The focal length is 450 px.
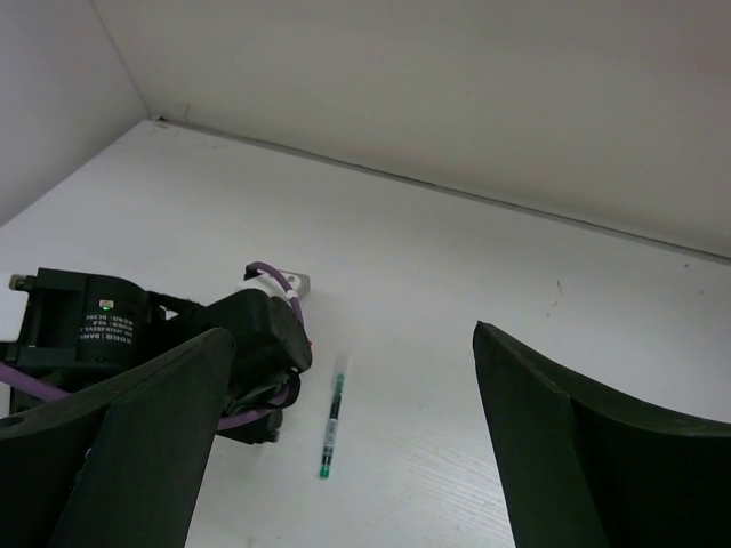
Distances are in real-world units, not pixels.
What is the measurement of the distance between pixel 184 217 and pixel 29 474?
0.70 metres

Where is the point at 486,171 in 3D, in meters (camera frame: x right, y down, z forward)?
(0.179, -0.160, 0.684)

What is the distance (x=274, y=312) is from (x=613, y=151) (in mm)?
505

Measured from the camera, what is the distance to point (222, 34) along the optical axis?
709 millimetres

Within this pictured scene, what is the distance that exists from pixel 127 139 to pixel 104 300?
0.73 metres

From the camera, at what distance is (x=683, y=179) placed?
562 mm

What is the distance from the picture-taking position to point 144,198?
74.6 cm

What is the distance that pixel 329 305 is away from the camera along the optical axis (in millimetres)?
586

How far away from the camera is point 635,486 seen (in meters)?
0.06

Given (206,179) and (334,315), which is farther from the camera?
(206,179)

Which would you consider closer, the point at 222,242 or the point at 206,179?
the point at 222,242

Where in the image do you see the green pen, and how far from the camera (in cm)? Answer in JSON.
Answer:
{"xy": [332, 426], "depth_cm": 47.8}

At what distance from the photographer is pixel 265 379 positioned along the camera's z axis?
297 mm

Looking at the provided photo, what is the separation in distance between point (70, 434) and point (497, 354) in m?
0.10

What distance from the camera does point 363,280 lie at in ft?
2.00

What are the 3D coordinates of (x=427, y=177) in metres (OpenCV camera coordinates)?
(0.098, -0.163, 0.740)

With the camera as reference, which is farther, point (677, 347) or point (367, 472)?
point (677, 347)

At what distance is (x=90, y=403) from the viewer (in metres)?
0.08
